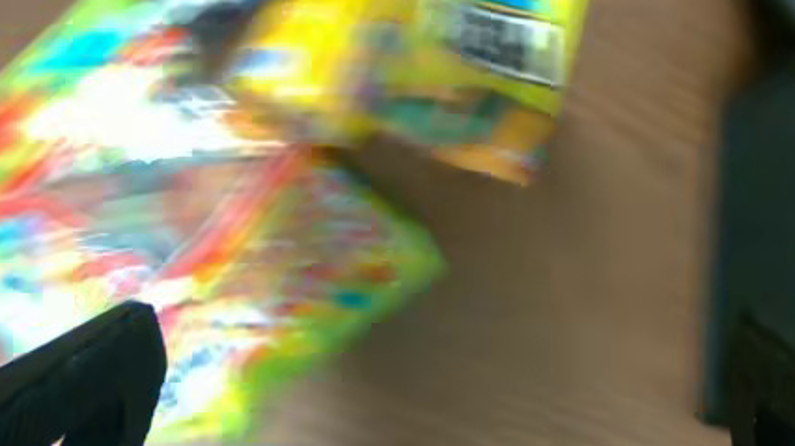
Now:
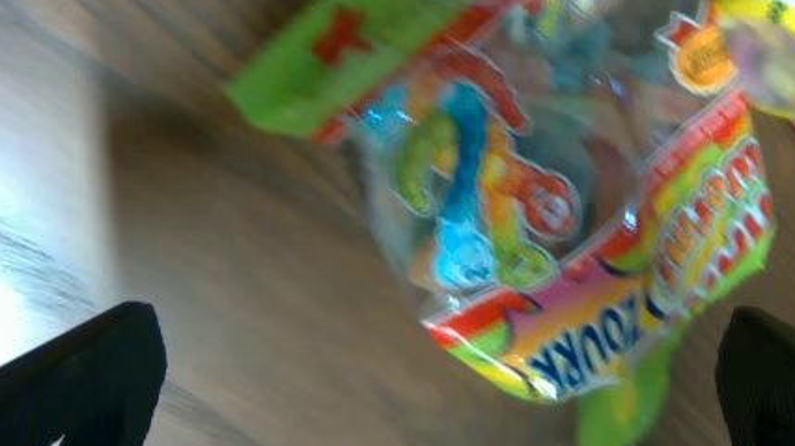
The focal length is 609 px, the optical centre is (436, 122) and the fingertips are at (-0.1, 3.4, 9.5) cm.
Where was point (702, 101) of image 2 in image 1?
[253, 163]
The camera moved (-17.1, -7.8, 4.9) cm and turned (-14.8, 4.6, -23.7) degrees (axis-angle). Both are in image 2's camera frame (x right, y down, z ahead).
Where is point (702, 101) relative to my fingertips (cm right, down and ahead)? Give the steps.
In image 1: (253, 163)
Lens distortion: small
With the camera's turn undone = (253, 163) rotated by (14.8, -4.6, 23.7) degrees = (225, -86)
Disparity in x = 225 − 702 = -477 px
Pixels from centre = 225 − 436 = -211 px
Depth = (focal length × move right − pixels from centre × move ahead) ÷ disparity = (609 × (-17.1) − (-211) × 4.9) ÷ (-477) = (-10413.9 − (-1033.9)) ÷ (-477) = -9380 ÷ (-477) = 19.7 cm
Right of the camera = (x − centre x) × depth ÷ focal length = (702 − 436) × 19.7 ÷ 609 = 8.6 cm
Down from the camera = (y − centre y) × depth ÷ focal length = (101 − 122) × 19.7 ÷ 609 = -0.7 cm
From the fingertips = (right, down, depth) − fingertips = (8.6, -0.7, 19.7) − (-0.1, 3.4, 9.5) = (8.7, -4.1, 10.2) cm
Would closing now pinch that exact spot? no
